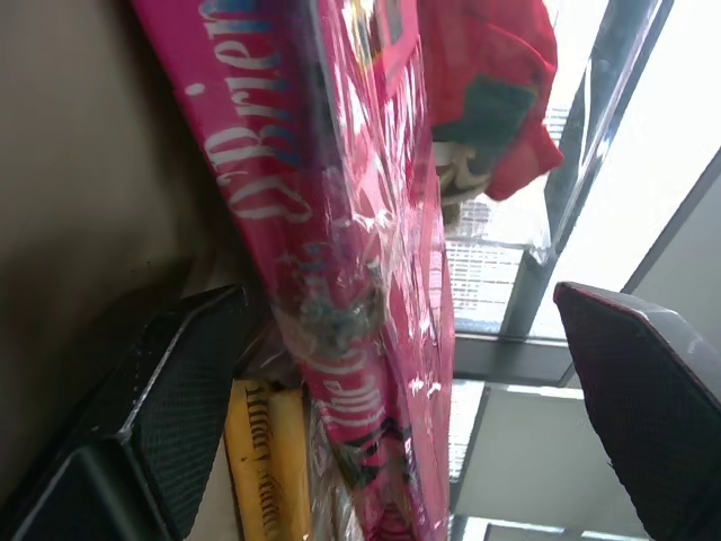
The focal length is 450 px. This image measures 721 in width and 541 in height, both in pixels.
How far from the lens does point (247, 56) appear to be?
6.6cm

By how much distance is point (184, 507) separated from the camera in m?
0.069

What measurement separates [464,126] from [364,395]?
33.2 cm

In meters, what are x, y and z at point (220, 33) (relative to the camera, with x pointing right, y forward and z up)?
(-0.021, 0.065, 0.035)

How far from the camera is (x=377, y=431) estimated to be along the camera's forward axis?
10.1 centimetres

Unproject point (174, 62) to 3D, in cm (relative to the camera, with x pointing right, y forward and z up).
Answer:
(-2.8, 6.7, 3.2)

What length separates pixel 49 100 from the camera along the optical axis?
0.067 metres

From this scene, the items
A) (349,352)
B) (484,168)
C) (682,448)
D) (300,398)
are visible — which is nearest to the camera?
(682,448)

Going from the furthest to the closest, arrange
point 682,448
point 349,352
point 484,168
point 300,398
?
1. point 484,168
2. point 300,398
3. point 349,352
4. point 682,448

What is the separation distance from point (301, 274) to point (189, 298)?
2.2cm

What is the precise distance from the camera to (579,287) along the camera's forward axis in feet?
0.316

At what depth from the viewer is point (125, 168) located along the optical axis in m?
0.082

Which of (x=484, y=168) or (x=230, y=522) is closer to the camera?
(x=230, y=522)

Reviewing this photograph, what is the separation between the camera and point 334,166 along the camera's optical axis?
7.0 cm

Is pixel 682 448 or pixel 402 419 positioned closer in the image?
pixel 682 448

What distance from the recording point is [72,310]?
2.94 inches

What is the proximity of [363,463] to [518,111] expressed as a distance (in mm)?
319

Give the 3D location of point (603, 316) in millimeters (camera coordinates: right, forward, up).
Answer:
(46, 84, -8)

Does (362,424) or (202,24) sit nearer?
(202,24)

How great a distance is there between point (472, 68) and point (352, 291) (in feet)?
0.967

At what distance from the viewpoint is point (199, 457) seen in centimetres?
7.4

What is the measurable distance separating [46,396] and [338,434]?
58 mm

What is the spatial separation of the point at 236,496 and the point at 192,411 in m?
0.092
